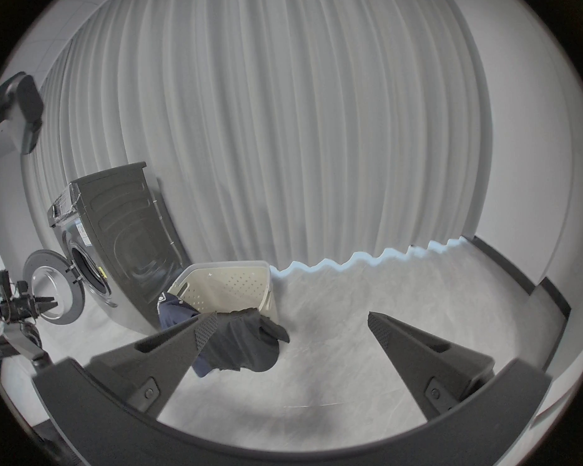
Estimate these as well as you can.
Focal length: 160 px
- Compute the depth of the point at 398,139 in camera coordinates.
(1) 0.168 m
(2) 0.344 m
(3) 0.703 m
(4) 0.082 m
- (3) 0.703 m
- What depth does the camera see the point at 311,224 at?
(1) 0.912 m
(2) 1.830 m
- (1) 0.912 m
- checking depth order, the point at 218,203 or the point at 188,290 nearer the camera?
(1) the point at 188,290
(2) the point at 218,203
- (1) the point at 188,290
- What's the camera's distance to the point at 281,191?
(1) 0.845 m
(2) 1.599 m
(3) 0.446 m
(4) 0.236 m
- (1) 0.845 m
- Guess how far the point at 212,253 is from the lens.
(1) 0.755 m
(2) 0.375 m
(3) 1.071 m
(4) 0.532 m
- (3) 1.071 m
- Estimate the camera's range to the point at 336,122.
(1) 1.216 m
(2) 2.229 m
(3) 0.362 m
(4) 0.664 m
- (4) 0.664 m
